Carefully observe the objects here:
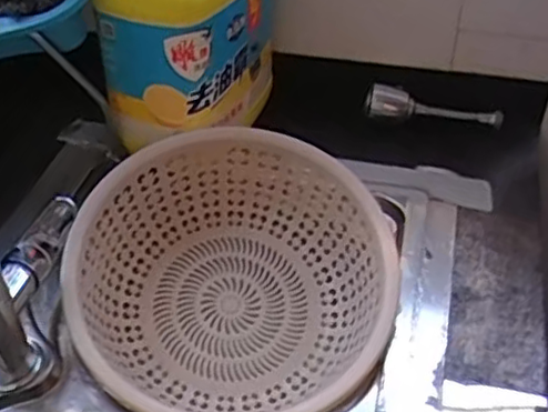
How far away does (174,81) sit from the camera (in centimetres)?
69.2

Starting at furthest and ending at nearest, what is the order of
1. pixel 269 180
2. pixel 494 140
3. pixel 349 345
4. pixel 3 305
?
pixel 494 140 → pixel 269 180 → pixel 349 345 → pixel 3 305

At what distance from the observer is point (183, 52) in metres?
0.669

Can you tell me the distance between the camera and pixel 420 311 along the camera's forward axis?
0.655 metres

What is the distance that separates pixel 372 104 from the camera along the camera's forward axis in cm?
84.9

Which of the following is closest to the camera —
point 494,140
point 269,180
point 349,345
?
point 349,345

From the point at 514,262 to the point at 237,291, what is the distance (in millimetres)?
273

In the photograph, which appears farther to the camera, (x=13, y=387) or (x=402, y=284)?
(x=402, y=284)

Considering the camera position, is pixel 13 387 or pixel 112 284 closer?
pixel 13 387

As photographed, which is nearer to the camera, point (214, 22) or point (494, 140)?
point (214, 22)

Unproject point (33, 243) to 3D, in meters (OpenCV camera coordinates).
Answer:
(-0.207, 0.033, 0.621)

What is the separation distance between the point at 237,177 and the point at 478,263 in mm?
258

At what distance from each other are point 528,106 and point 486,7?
137mm

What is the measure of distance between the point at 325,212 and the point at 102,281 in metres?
0.236

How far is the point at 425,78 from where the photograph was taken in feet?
2.751

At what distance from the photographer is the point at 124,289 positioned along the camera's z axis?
73.9cm

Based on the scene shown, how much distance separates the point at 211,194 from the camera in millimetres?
780

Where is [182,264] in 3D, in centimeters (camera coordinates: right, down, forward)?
(-9.6, 6.2, 76.4)

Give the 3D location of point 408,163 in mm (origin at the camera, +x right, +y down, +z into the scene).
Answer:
(148, -47, 807)

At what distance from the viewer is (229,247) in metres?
0.779

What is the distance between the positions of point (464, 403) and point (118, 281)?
34.8cm

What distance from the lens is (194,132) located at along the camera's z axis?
718 mm

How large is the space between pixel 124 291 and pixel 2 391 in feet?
0.542
